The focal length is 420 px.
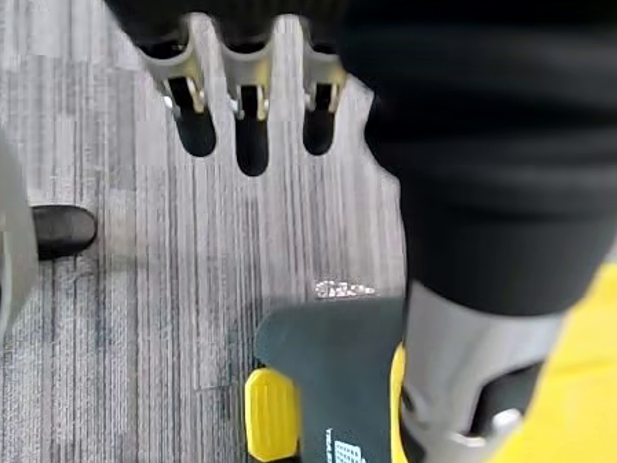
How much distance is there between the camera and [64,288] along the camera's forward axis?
1.725 ft

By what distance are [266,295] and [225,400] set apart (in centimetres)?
16.2

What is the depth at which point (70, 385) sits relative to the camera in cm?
51.6

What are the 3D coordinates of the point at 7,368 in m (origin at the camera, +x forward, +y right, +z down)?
(0.490, -0.373, 0.170)

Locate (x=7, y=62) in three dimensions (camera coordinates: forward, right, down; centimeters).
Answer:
(53.4, -39.7, -22.2)

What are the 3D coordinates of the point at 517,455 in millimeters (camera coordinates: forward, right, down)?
(229, 112, 121)

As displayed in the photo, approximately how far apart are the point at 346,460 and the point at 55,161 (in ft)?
1.658

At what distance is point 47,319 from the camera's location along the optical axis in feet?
1.687

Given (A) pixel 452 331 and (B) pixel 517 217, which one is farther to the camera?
(A) pixel 452 331

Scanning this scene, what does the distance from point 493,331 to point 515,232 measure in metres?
0.024

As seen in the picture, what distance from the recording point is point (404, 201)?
74 mm

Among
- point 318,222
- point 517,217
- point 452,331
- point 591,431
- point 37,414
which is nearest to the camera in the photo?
point 517,217

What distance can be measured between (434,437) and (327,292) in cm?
57.3

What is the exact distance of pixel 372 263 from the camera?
72.3cm

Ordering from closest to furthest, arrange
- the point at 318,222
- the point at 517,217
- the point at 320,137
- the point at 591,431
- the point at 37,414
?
the point at 517,217
the point at 320,137
the point at 591,431
the point at 37,414
the point at 318,222

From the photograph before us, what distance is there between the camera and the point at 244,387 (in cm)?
60.3

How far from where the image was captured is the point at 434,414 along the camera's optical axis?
102 millimetres

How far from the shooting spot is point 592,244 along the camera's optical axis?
64 mm

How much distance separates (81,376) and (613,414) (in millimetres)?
552

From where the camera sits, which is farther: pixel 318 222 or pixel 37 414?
pixel 318 222

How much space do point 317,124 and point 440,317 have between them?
12.5 centimetres

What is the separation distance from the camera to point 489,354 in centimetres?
8.4

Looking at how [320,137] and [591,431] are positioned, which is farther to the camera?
[591,431]
